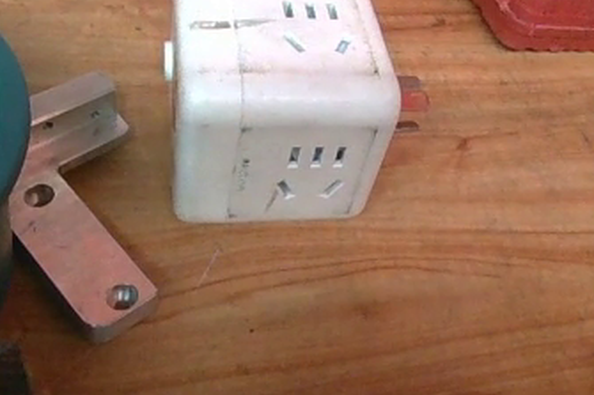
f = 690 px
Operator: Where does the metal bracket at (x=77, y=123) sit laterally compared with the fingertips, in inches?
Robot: 3.3 in left
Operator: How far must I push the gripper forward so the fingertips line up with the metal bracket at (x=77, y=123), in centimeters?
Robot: 11.3 cm
